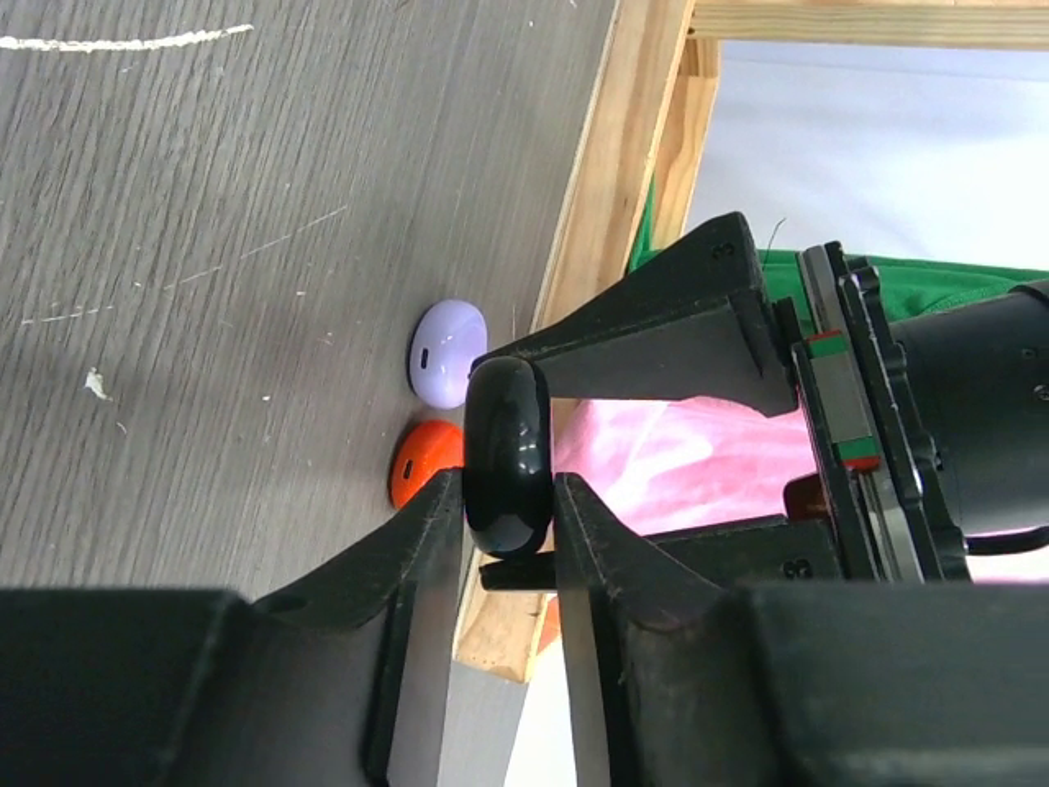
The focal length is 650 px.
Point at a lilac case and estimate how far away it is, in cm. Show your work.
Location: (449, 340)
Edge pixels: (424, 401), (466, 303)
Apparent span = √((466 - 424)² + (401 - 303)²) = 107 px
True span ≈ 4.6 cm
Distance = focal length × true span / apparent span = 650 × 4.6 / 107 = 27.9 cm
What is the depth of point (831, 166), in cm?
69.5
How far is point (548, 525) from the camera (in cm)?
14.5
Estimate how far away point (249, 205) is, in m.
0.175
